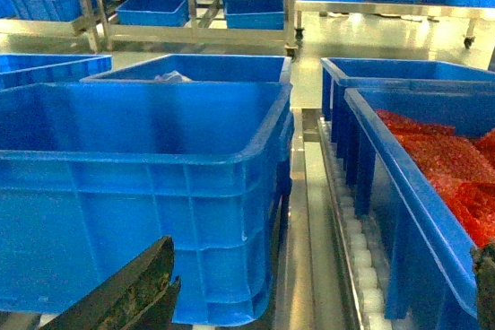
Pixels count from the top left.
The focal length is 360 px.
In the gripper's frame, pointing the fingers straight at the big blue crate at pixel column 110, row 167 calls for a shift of 144mm left and 63mm down.
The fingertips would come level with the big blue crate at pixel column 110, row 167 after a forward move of 150mm.
